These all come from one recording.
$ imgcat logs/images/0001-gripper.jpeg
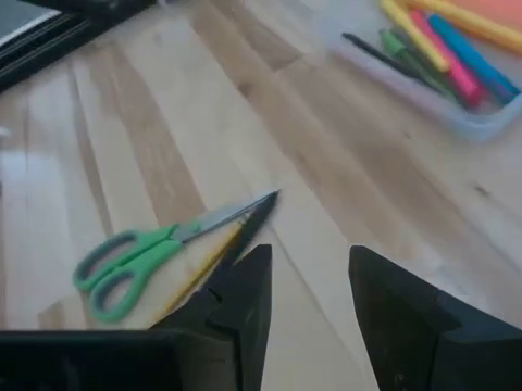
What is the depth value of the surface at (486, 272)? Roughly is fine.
Its depth is about 0.23m.

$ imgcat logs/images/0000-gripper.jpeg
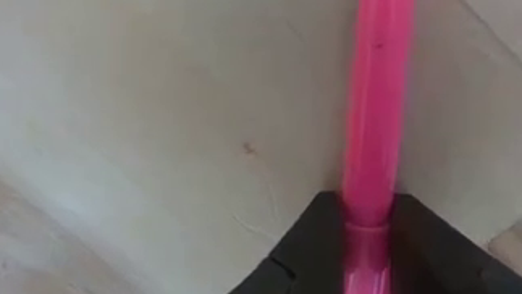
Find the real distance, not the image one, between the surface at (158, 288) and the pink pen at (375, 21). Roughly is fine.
roughly 0.08m

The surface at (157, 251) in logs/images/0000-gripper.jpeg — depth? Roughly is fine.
I'd say 0.12m.

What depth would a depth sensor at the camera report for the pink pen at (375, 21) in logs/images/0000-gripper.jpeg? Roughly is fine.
0.09m from the camera.

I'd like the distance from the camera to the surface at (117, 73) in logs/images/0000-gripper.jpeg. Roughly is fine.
The camera is 0.11m from the surface at (117, 73) in logs/images/0000-gripper.jpeg.

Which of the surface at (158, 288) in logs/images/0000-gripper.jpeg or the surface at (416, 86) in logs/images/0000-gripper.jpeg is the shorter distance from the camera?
The surface at (416, 86) in logs/images/0000-gripper.jpeg, by the look of it.

